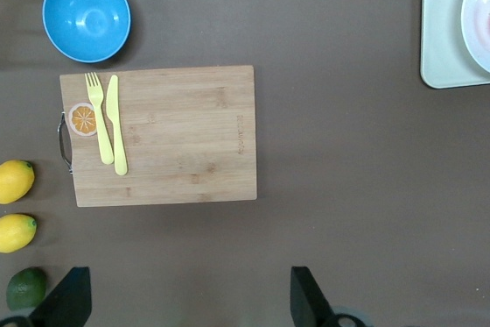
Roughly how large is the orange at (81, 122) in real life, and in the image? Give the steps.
Physical size ~ 5.6 cm
Opposite edges: (81, 103), (81, 135)
Size in pixels = 135 - 103 = 32 px
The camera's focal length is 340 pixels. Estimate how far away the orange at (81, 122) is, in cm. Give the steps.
Depth = focal length * physical size / size in pixels = 340 * 5.6 / 32 = 59.5 cm
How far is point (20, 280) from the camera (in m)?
0.608
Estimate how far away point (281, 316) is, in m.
0.676
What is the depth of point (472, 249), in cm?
64.9
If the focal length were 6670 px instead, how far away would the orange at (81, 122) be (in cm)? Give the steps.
Depth = focal length * physical size / size in pixels = 6670 * 5.6 / 32 = 1167.2 cm
